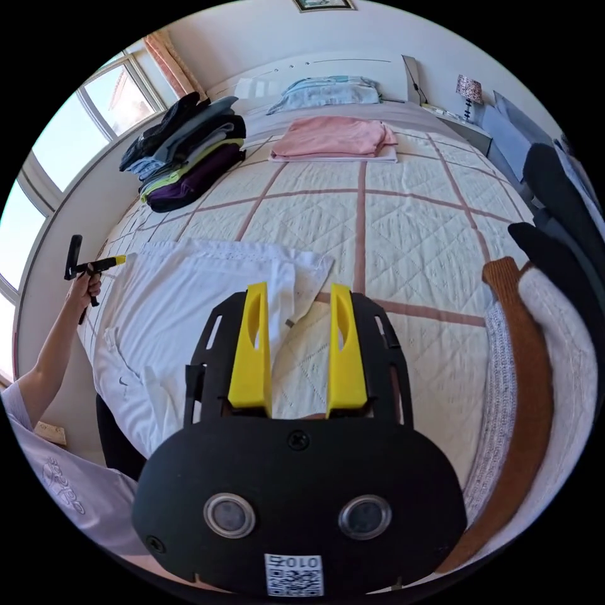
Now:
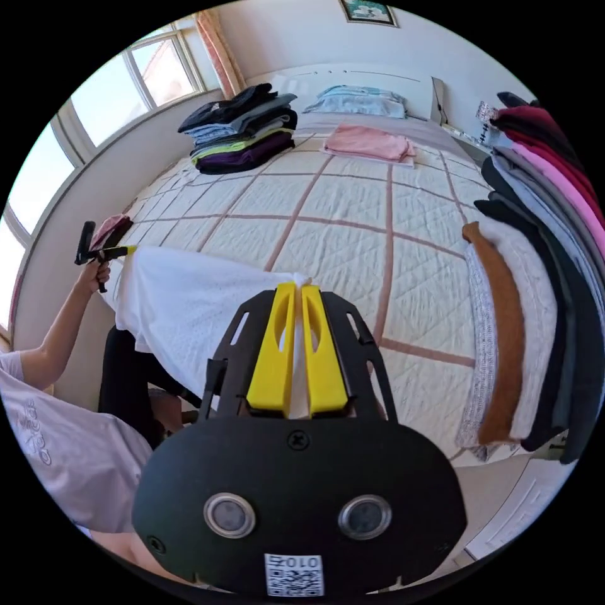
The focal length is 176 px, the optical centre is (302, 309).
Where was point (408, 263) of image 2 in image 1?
hidden
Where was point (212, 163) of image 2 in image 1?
[158, 199]
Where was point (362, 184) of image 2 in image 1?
[318, 205]
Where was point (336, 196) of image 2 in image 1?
[278, 237]
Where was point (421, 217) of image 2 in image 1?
[414, 254]
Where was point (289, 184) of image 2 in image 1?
[223, 221]
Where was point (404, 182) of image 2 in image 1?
[384, 187]
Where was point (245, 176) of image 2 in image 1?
[183, 215]
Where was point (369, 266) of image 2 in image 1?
[316, 382]
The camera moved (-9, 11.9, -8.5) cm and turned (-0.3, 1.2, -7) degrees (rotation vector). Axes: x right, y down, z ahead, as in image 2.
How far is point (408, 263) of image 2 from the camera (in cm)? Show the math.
Same point in image 1: hidden, so can't triangulate
Estimated depth ~ 21.8 cm
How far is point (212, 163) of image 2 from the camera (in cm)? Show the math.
Same point in image 1: (158, 199)
Lens distortion: too large to triangulate
Estimated depth ~ 44.4 cm
